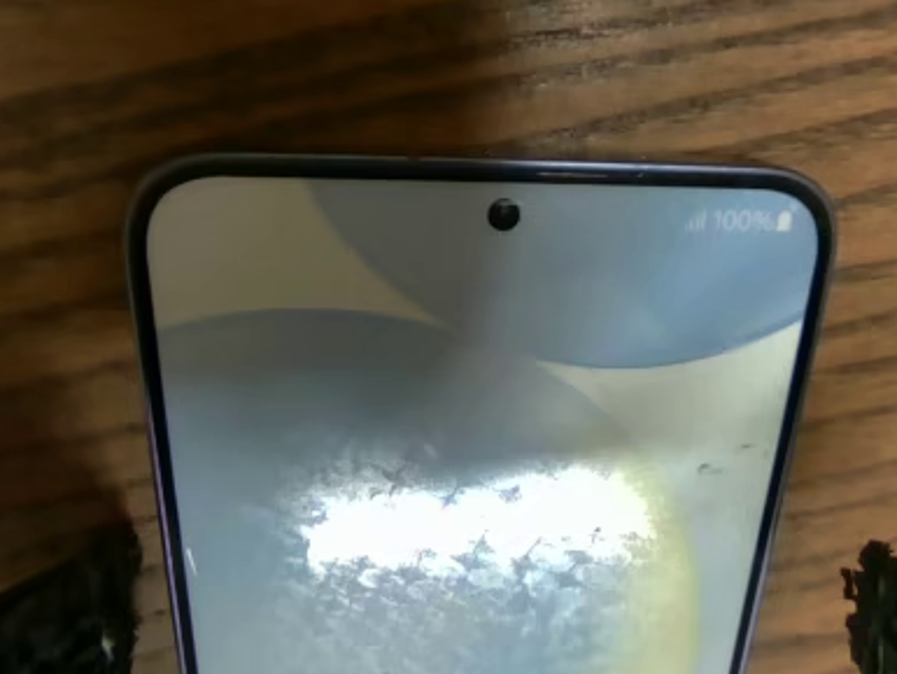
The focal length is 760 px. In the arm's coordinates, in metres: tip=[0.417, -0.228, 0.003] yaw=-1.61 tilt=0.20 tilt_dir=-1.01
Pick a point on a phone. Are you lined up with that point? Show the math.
Phone: pixel (476, 350)
Where the gripper would land: (484, 550)
Offset right in the image ≈ -0.001 m
Offset up in the image ≈ 0.030 m
Image right, in the arm's axes = (cos(yaw), sin(yaw)) = (cos(-1.61), sin(-1.61)) = (-0.039, -0.999)
Image up, in the arm's axes = (-sin(yaw), cos(yaw)) = (0.999, -0.039)
Move = offset right × image right + offset up × image up = -0.001 × (-0.039, -0.999) + 0.030 × (0.999, -0.039) = (0.030, 0.000) m
Target = tip + move = (0.417, -0.228) + (0.030, 0.000) = (0.447, -0.228) m
Distance to move = √(0.030² + 0.000²) = 0.030 m
Lined up (within 0.02 m)? 0.030 ≥ 0.02, so no
